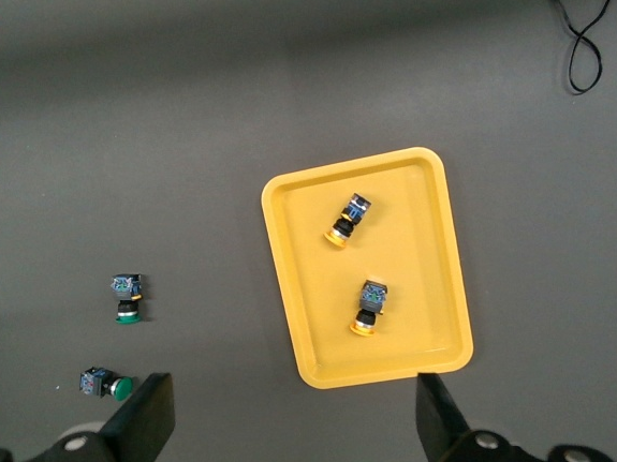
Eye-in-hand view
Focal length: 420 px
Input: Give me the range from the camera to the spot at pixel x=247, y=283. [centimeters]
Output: 66.6
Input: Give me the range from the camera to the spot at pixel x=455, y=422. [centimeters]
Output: 11.3
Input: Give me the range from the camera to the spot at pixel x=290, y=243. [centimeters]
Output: 64.3
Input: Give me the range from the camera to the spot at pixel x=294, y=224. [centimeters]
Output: 64.2
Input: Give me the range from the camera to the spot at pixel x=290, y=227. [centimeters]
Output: 64.3
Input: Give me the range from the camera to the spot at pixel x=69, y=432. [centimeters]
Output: 74.6
